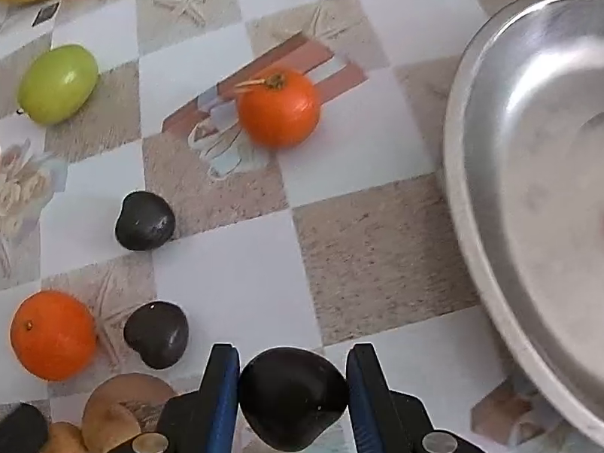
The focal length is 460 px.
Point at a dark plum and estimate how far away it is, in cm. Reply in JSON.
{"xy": [294, 406], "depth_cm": 11.1}
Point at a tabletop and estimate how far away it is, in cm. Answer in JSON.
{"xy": [364, 241], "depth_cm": 19.0}
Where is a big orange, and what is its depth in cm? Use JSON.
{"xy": [53, 334], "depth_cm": 16.9}
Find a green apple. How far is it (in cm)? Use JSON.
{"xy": [58, 83], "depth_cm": 21.9}
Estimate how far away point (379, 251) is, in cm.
18.8
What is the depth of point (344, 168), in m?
0.203
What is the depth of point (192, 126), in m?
0.225
